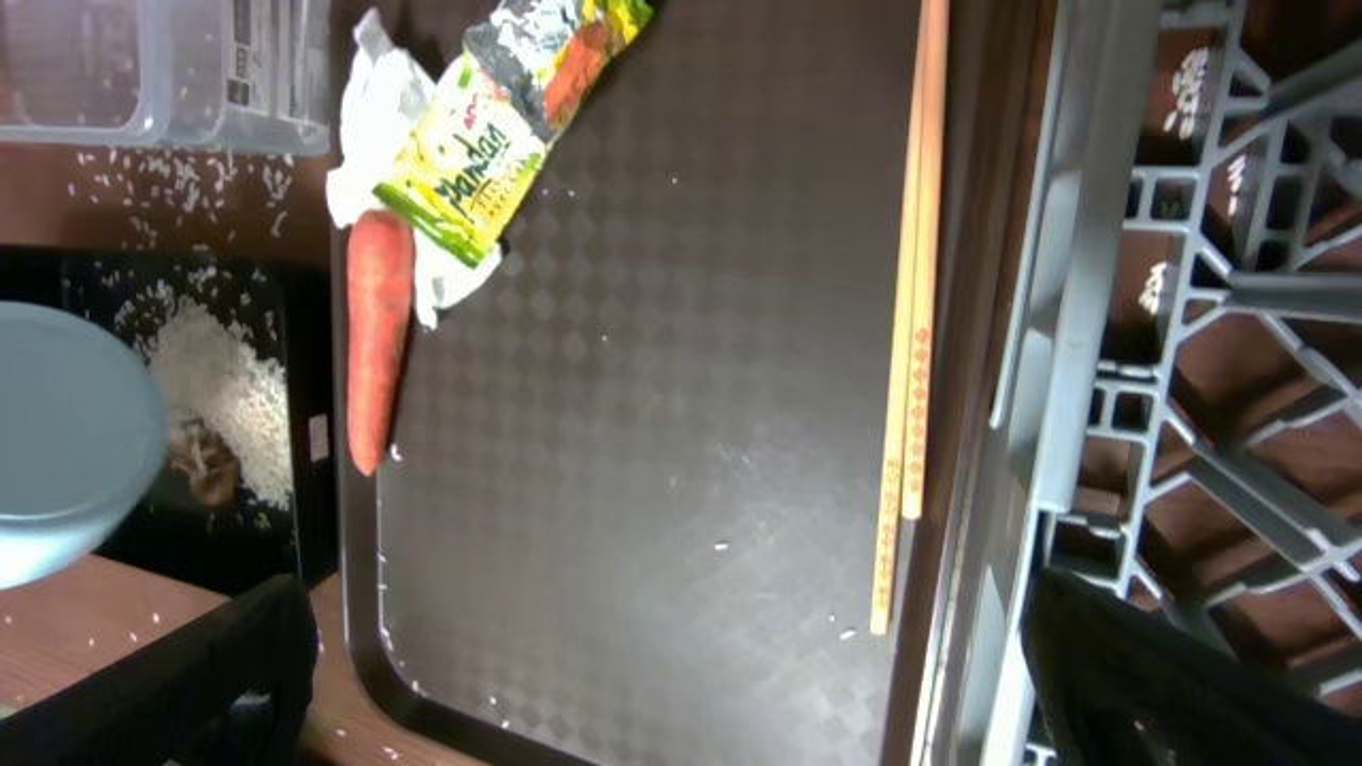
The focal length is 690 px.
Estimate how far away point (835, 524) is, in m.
0.276
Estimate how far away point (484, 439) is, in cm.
33.7
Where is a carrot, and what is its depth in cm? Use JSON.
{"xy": [379, 258], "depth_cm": 31.5}
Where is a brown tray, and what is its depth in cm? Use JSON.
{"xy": [607, 541], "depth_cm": 31.9}
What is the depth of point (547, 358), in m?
0.316
